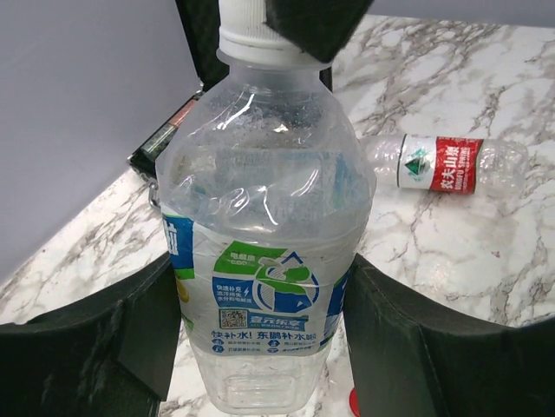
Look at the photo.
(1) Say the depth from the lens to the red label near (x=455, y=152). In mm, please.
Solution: 374
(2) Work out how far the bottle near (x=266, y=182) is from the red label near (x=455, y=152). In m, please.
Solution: 0.347
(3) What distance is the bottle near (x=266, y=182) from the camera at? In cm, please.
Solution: 9.6
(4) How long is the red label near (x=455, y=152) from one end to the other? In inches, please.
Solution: 2.4
